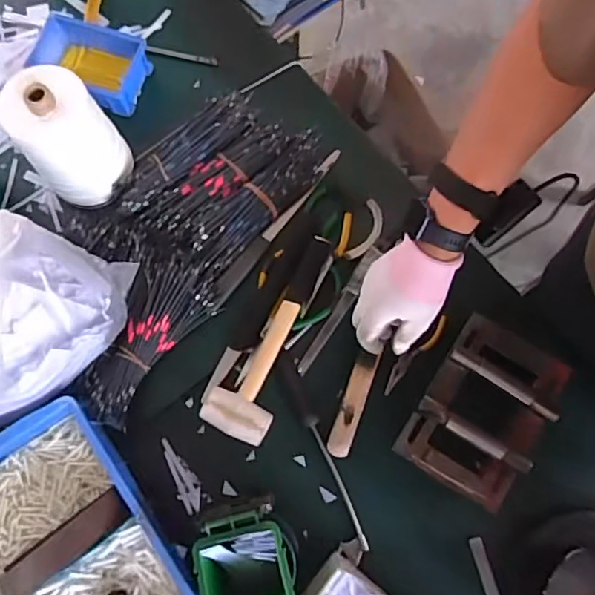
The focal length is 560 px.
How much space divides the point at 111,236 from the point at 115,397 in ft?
0.683

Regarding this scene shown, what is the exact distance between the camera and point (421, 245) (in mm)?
540

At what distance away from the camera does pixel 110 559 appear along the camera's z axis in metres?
0.596

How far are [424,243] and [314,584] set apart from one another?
387 millimetres

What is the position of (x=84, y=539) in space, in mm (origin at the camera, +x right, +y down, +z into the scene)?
(-219, 249, 575)

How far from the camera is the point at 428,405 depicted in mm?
645

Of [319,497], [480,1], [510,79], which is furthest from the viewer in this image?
[480,1]

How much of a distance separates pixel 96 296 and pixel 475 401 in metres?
0.479

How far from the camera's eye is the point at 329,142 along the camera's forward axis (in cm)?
77.4

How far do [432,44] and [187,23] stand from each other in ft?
3.633

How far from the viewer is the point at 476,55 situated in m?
1.732

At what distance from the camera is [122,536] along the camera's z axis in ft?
1.955

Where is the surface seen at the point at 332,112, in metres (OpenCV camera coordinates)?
(0.050, -0.265, 0.801)

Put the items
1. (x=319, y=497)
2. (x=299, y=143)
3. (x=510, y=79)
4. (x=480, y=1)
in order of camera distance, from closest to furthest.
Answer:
1. (x=510, y=79)
2. (x=319, y=497)
3. (x=299, y=143)
4. (x=480, y=1)

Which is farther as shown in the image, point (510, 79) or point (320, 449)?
point (320, 449)

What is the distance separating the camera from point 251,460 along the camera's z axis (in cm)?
67.2

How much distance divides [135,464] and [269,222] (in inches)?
13.61

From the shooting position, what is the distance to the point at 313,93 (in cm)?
80.6

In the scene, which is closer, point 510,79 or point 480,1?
point 510,79

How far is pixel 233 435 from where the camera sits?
2.148ft

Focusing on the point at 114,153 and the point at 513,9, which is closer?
the point at 114,153

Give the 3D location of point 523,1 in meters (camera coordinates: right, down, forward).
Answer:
(0.724, -0.950, 1.793)

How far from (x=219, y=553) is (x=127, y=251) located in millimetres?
373
